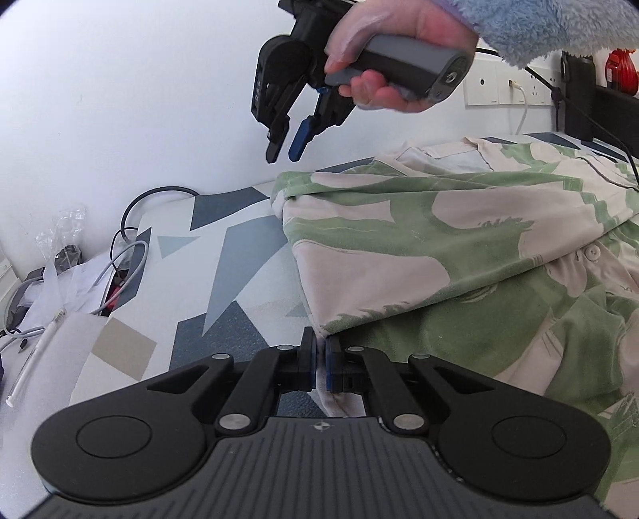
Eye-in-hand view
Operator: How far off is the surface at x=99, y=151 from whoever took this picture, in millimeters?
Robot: 323mm.
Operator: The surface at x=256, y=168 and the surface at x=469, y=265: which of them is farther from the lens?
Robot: The surface at x=256, y=168.
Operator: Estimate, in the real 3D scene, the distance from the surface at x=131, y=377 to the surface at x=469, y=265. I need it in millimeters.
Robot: 249mm.
